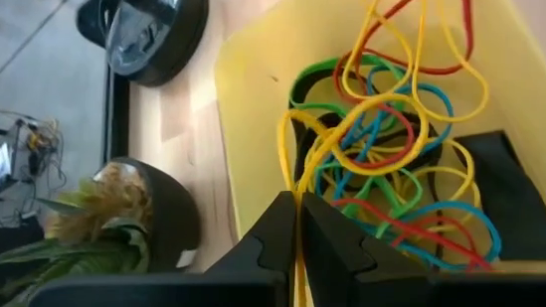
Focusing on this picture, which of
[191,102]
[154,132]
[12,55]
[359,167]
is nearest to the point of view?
[359,167]

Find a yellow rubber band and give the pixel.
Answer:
(284, 149)

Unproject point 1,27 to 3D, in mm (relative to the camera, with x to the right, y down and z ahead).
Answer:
(-3194, -1486, 3694)

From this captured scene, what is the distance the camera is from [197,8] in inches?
11.54

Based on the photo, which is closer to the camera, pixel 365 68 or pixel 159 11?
pixel 365 68

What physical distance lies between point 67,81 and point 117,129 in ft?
8.80

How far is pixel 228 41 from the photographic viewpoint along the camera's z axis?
17.8 centimetres

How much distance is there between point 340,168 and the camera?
0.512 feet

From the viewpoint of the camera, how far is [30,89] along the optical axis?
290.0cm

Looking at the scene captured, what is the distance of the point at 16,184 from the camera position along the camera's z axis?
100.62 inches

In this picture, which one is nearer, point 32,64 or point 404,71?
point 404,71

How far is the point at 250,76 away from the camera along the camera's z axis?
19.5 cm

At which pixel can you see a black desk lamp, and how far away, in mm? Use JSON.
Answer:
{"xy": [151, 23], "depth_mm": 300}

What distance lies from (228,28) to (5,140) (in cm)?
326.3

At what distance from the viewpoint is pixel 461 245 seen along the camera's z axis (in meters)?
0.14

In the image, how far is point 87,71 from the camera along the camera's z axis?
2347 mm

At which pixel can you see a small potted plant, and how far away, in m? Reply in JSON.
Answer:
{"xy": [97, 207], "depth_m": 0.179}

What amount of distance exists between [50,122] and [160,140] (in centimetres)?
278.9

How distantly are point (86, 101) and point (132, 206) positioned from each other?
95.95 inches

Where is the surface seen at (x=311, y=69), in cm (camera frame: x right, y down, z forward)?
(2.4, -5.2, 19.9)
